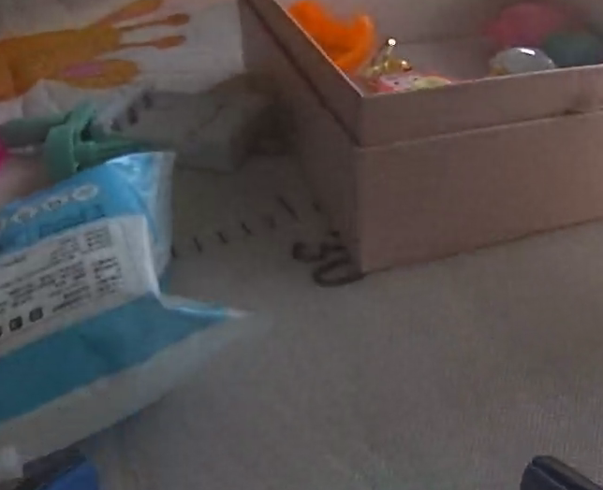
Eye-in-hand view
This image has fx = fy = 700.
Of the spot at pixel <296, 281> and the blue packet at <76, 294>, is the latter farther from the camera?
No
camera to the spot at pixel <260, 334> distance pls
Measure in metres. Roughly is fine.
Approx. 0.23 m
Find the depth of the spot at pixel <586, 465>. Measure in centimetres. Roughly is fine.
Approx. 18 cm
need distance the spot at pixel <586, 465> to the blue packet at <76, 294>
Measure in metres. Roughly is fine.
Approx. 0.15 m
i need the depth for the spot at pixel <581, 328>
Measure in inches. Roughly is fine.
Approx. 9 in
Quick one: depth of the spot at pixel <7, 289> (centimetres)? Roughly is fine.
Approx. 19 cm
